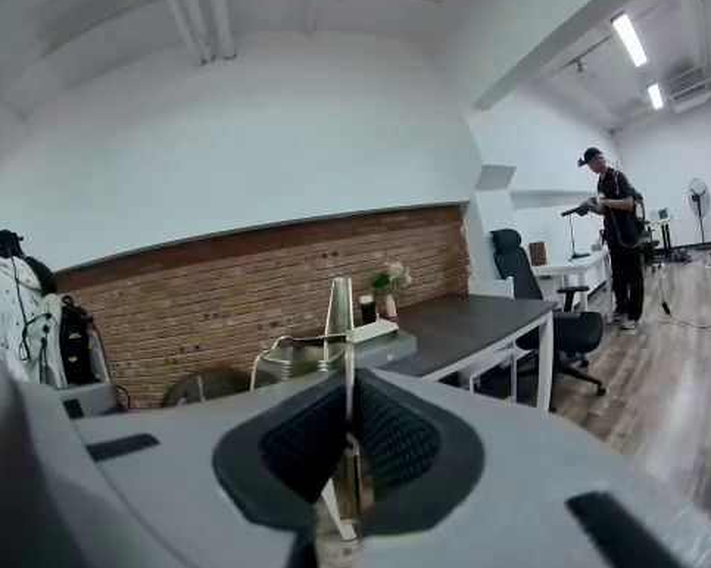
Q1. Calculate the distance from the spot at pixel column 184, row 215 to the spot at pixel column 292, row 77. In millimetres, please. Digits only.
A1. 1206

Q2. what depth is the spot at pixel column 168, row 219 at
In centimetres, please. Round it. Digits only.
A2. 101

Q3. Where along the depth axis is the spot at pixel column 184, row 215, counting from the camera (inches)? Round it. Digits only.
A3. 41

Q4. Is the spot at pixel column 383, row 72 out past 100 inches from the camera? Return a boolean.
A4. False

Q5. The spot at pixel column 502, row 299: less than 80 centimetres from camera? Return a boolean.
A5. False

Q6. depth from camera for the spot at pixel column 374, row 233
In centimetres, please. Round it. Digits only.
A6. 146

